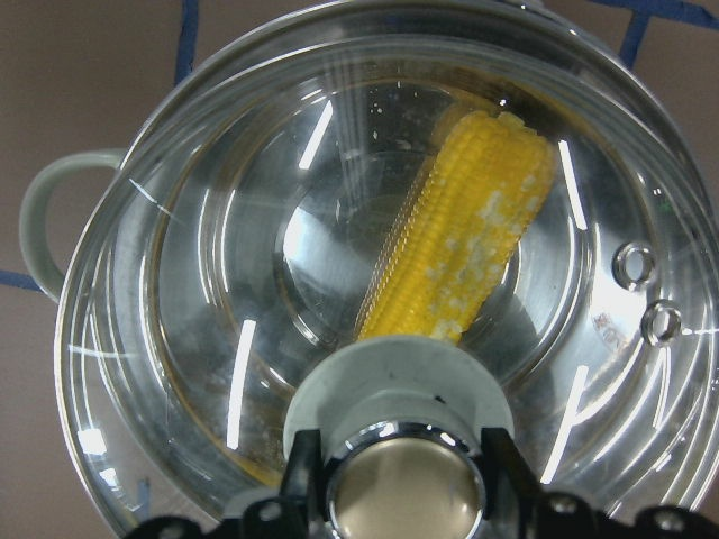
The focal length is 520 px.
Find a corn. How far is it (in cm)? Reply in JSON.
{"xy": [472, 258], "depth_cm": 22.8}
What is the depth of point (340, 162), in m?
0.235
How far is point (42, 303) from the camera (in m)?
0.346
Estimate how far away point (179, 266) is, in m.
0.223
